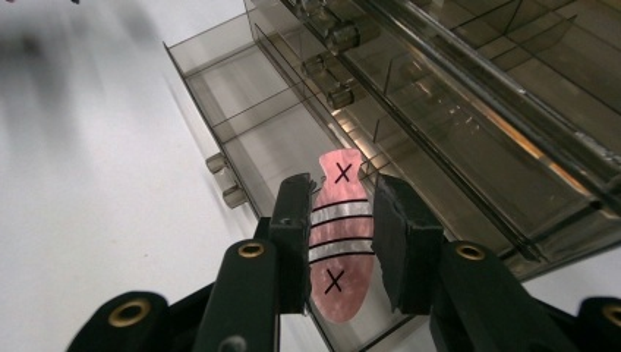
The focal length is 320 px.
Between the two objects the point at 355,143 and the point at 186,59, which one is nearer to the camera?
the point at 355,143

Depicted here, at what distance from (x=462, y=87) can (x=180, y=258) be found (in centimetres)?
15.8

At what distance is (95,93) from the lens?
243 millimetres

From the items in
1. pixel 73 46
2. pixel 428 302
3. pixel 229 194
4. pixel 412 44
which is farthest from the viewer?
pixel 73 46

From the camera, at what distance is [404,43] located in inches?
4.07

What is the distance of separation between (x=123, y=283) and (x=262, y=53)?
183 millimetres

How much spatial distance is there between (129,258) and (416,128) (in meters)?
0.16

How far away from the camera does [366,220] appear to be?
9.4 cm

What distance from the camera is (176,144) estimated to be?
0.21 metres

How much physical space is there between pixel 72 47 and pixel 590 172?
352 mm

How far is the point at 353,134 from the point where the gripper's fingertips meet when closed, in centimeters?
7.0

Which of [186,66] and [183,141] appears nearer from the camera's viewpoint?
[183,141]

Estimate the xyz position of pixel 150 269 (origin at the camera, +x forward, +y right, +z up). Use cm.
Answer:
(17.2, -8.7, -5.1)

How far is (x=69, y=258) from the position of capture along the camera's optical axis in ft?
0.59

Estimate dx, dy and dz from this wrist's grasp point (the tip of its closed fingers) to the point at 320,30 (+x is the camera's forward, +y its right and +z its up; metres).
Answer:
(0.034, -0.004, 0.074)

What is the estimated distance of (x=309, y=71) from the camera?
170 mm

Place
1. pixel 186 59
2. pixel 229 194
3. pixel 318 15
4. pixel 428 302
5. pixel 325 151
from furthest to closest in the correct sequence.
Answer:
pixel 186 59 → pixel 325 151 → pixel 229 194 → pixel 318 15 → pixel 428 302

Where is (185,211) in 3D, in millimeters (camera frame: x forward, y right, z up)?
(188, -74, -21)

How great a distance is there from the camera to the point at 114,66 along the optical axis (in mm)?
256

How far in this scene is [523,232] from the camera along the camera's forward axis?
0.313ft

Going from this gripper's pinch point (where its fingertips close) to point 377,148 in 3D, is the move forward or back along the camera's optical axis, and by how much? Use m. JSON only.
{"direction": "forward", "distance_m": 0.046}

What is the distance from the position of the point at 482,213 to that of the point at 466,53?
0.05 metres

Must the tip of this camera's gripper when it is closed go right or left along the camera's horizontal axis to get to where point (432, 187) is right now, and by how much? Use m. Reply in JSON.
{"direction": "right", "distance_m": 0.041}

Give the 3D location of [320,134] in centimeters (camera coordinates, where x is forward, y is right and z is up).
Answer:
(20.6, 0.6, 2.7)

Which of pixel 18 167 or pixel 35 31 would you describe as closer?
pixel 18 167

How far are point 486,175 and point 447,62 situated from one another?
0.04m

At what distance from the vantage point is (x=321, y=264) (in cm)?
9.3
